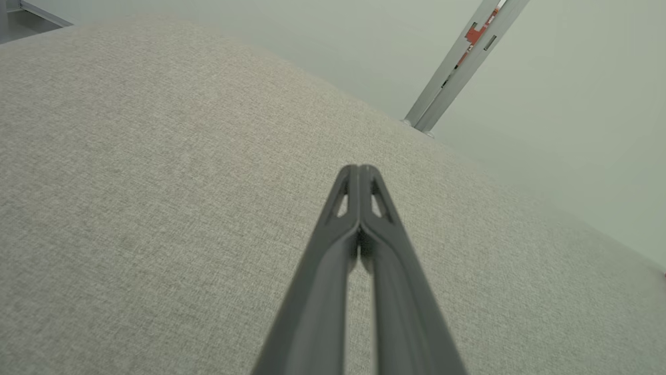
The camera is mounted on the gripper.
1. Of point (124, 212) and point (636, 111), which sits deeper in the scene?
Point (636, 111).
2. Quick one: depth of point (548, 273), in centimetres?
32.6 centimetres.
3. Is it point (560, 101) or point (29, 373) that's closer to the camera?
Point (29, 373).
4. Need to know the nearer one: point (157, 364) or point (381, 70).
Point (157, 364).
5. Now find how far point (560, 101) is from point (548, 273). Measure in centimetres.
54.0 centimetres.
6. How much is the distance from point (381, 70) to point (124, 212), in centimetres?
63.5 centimetres.
7. Tell me the distance between point (157, 364) and point (29, 373). Measure in centimetres.
5.0 centimetres.
